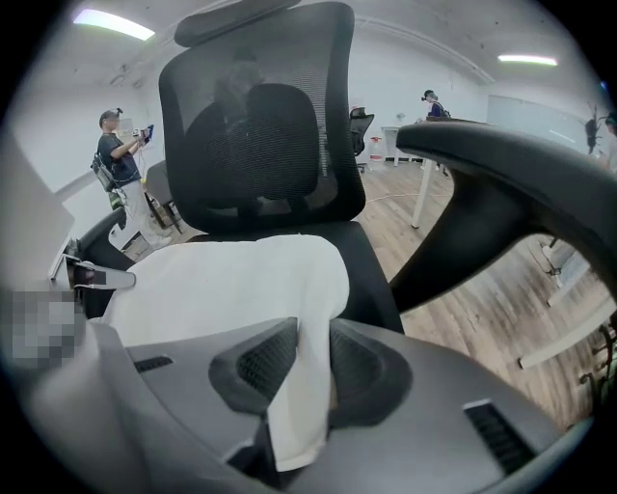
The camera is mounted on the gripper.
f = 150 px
Query: Range to the cushion at 223,285?
Result: That's 0.168 metres.
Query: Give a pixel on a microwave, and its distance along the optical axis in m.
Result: I can't see the microwave here.
Query: What's the straight distance from point 286,155 over to point 415,248?
Result: It comes to 0.916 metres.
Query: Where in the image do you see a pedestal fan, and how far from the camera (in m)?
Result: The camera can't see the pedestal fan from here.
